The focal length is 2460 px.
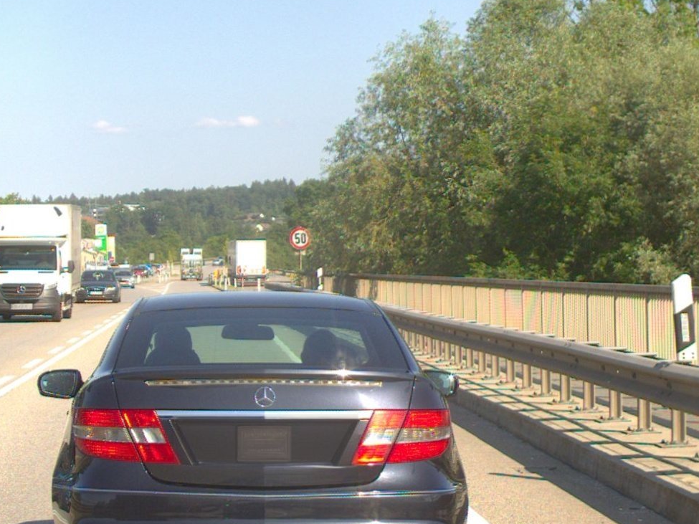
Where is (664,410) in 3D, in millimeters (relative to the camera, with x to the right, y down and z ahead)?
(2405, 1128, 18932)

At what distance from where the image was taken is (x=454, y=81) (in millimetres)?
68171

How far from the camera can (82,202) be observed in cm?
6782

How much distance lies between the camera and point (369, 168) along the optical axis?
226 feet

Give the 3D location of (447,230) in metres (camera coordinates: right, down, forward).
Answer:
(2.76, -0.89, 69.91)

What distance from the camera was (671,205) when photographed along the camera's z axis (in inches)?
2287

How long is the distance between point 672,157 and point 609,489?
42436mm

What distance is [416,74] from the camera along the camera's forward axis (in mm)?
67939

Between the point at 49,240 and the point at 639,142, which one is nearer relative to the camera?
the point at 639,142

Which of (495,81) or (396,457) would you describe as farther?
(495,81)

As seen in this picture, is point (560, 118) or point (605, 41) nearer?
point (560, 118)

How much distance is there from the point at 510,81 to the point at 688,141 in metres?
10.9

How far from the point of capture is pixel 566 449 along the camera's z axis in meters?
19.7

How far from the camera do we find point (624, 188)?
57.6 meters

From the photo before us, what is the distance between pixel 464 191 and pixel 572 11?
635 centimetres

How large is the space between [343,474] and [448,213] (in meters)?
60.2

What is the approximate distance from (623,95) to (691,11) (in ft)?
57.8

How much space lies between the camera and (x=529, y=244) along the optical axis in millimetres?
69326

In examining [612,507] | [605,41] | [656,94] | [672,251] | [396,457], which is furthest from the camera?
[605,41]

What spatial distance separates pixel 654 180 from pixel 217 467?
49826 millimetres

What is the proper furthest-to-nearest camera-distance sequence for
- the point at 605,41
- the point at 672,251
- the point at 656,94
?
the point at 605,41 → the point at 656,94 → the point at 672,251

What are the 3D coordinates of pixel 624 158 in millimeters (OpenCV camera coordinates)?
(6531, -2460, 58959)

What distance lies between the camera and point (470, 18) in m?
69.0
